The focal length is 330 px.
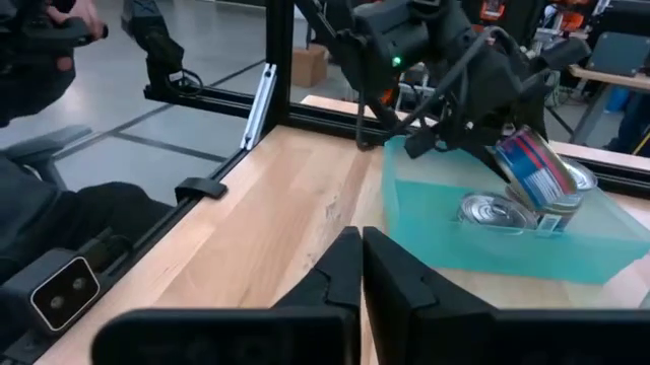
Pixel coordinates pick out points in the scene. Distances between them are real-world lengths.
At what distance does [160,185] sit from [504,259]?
1812 mm

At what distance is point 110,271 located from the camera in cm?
29.7

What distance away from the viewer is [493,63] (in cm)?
27.9

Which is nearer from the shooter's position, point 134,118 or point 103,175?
point 103,175

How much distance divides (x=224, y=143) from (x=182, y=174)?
17.86 inches

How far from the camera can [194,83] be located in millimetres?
654

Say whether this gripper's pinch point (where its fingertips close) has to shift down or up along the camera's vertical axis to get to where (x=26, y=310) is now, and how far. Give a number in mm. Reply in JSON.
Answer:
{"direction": "down", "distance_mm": 67}

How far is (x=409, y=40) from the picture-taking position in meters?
0.297

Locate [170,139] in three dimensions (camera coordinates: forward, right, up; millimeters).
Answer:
(2221, -1071, 307)

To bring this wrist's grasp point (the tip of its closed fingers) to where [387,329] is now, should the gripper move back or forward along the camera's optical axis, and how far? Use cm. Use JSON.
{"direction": "back", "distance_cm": 3.7}

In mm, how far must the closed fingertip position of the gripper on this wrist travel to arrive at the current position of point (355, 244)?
21

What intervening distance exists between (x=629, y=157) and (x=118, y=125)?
272.0 cm

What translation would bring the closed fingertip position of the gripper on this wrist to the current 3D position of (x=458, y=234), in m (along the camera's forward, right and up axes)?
(0.211, 0.117, -0.031)

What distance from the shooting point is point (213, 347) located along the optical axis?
35mm

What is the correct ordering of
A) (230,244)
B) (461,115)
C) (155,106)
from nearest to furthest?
(461,115) < (230,244) < (155,106)

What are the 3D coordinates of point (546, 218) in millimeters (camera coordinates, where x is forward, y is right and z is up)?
(363, 244, -38)

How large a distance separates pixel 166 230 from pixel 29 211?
37.0 centimetres

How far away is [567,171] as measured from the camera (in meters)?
0.321

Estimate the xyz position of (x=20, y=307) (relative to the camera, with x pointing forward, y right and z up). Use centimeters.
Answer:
(22.1, -20.8, -8.4)

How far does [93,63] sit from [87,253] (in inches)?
160.93

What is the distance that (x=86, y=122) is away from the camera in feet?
7.612

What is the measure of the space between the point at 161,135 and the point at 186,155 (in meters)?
0.367

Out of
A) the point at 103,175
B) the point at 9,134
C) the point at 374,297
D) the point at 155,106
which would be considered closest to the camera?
the point at 374,297

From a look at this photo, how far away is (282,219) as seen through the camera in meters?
0.387

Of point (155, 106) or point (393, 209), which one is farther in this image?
point (155, 106)

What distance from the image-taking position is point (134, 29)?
55.0 centimetres

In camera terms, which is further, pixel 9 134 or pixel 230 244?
pixel 9 134
